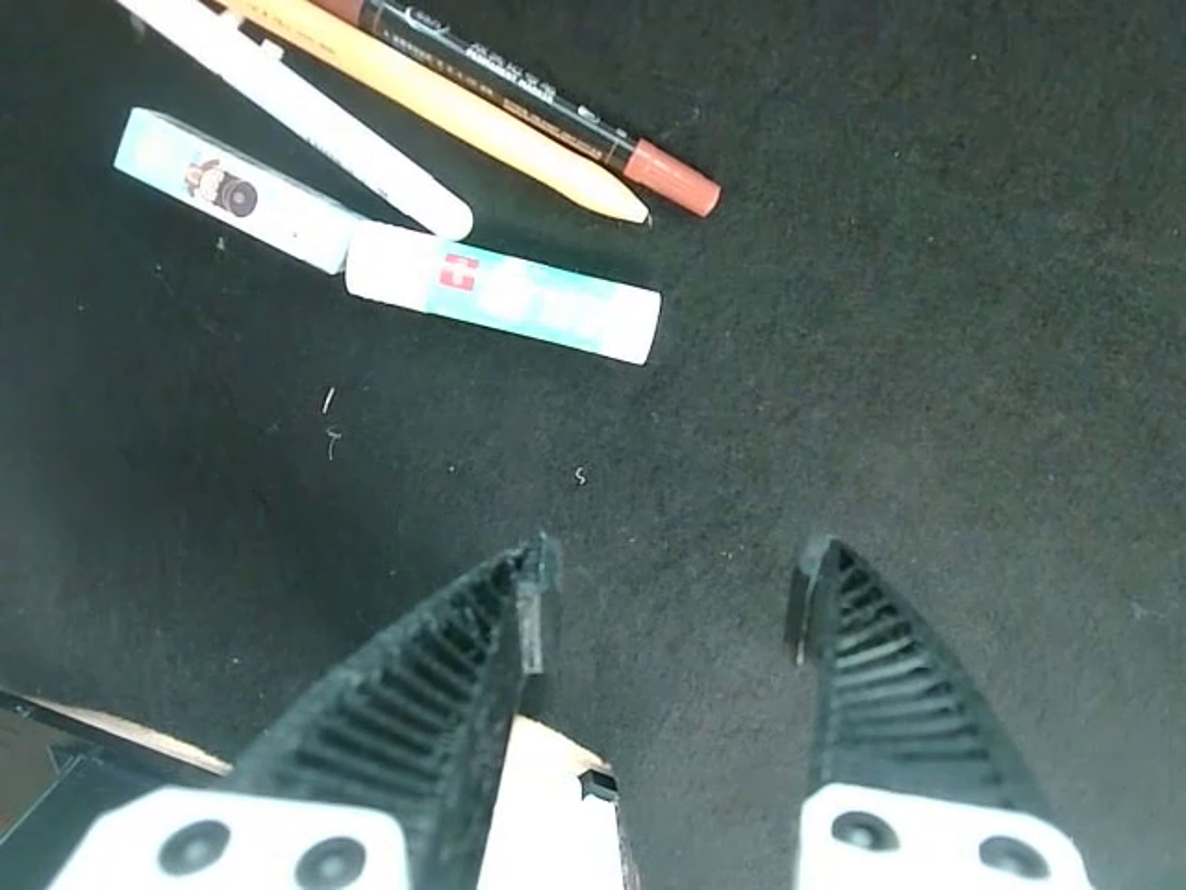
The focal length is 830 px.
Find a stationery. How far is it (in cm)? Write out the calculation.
Location: (353, 145)
Endpoints: (285, 127), (315, 87)
Size in the image = sqrt((315 - 285)^2 + (127 - 87)^2) = 50 px
True size: about 1.3 cm
Distance from the camera = focal length * true size / size in the image = 830 * 1.3 / 50 = 21.6 cm
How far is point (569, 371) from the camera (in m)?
0.247
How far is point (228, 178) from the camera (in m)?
0.221
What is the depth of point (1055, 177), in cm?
24.0
